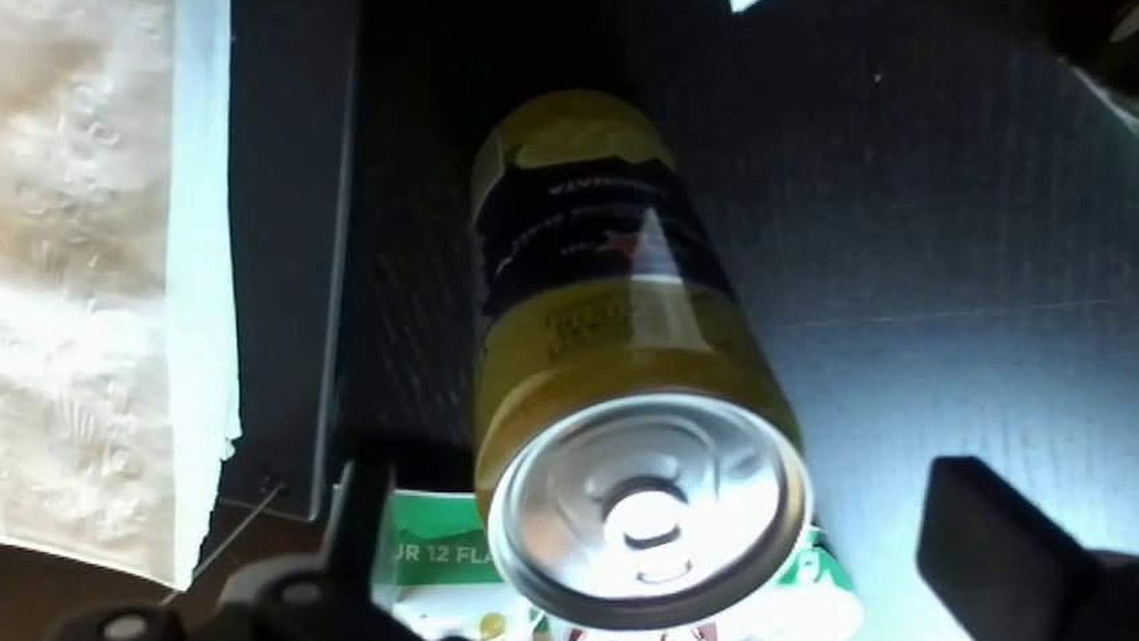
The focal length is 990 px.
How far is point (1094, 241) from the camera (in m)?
0.30
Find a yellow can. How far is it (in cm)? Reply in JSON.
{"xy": [642, 488], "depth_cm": 16.0}
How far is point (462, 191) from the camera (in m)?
0.28
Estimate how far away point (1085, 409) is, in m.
0.33
